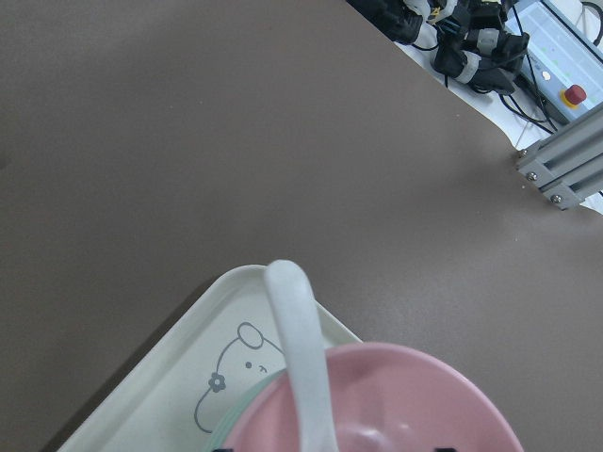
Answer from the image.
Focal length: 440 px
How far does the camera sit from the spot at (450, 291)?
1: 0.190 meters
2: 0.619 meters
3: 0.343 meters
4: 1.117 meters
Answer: 3
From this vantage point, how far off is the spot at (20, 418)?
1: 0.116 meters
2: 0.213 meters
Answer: 2
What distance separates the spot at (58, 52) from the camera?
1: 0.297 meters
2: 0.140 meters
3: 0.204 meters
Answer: 1
